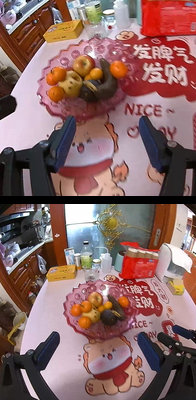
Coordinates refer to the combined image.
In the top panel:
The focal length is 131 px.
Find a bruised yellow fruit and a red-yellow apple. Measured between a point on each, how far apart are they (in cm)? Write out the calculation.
Bruised yellow fruit: pixel (73, 84), depth ≈ 31.5 cm
Red-yellow apple: pixel (83, 64), depth ≈ 35.8 cm
Gap across the image ≈ 5.9 cm
Depth gap = 35.8 - 31.5 = 4.3 cm
Distance = √(gap across the image² + depth gap²) = √(5.9² + 4.3²) = 7.3 cm
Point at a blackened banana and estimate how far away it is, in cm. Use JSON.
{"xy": [107, 82], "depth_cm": 30.1}
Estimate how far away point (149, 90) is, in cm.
33.5
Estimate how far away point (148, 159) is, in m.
0.236
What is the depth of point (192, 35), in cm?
44.1
